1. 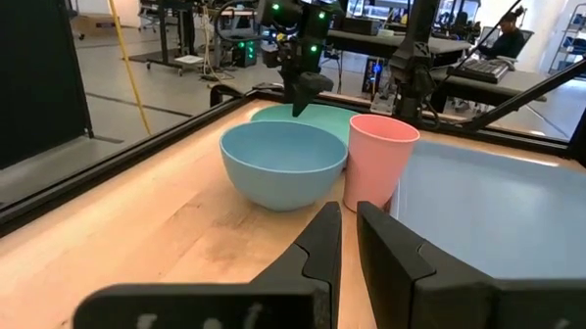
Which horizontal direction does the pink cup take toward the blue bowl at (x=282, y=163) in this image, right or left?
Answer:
left
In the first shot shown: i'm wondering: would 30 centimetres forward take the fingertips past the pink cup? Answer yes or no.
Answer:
yes
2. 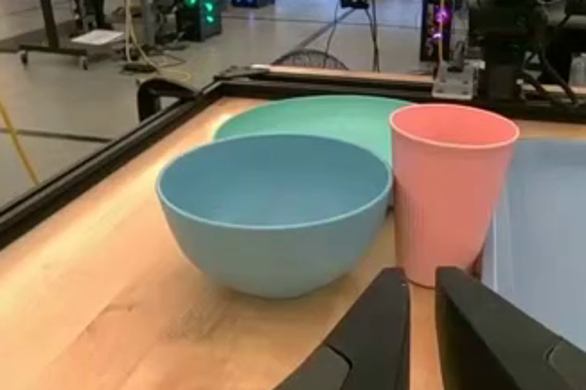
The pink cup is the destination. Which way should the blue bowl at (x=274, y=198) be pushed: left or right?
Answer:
right
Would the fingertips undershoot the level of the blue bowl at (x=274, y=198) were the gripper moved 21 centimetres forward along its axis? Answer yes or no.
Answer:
yes
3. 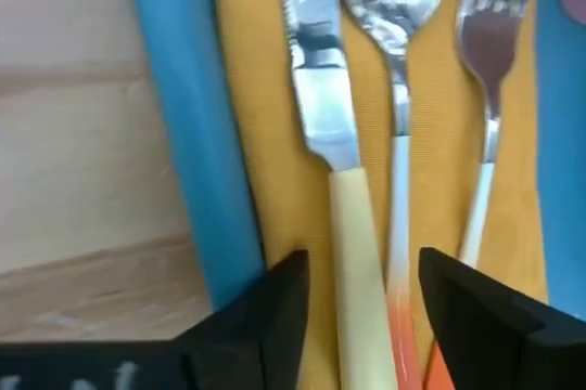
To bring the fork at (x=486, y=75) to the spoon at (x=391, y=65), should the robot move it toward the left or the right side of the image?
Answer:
left
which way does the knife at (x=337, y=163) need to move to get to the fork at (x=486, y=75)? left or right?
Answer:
right
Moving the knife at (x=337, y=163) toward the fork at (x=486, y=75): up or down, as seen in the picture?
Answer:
up
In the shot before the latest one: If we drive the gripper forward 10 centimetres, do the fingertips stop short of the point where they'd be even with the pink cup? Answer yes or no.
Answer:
yes
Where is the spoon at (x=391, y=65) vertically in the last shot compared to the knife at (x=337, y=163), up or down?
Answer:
up
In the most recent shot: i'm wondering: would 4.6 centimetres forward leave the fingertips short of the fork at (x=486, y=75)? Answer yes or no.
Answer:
no
